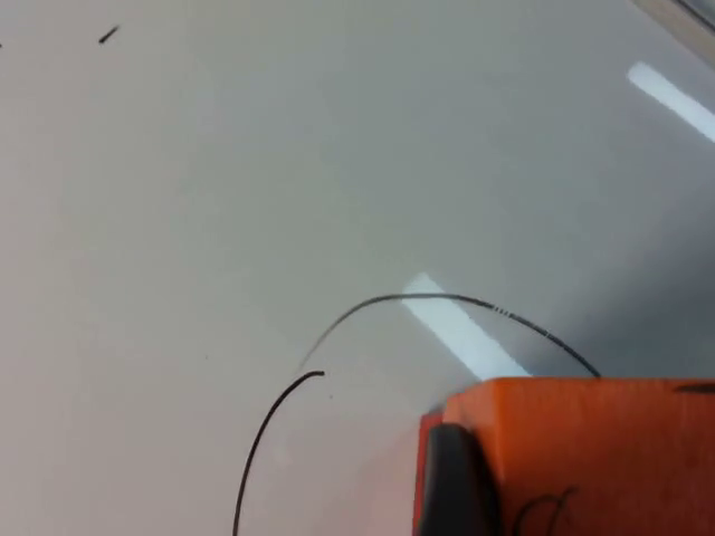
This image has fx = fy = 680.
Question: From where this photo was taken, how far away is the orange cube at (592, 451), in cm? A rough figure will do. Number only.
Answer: 10

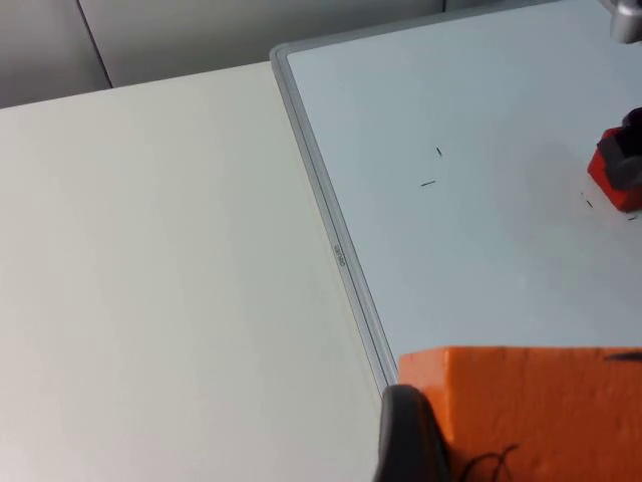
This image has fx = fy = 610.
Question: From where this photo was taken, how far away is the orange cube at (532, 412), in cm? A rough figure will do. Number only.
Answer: 10

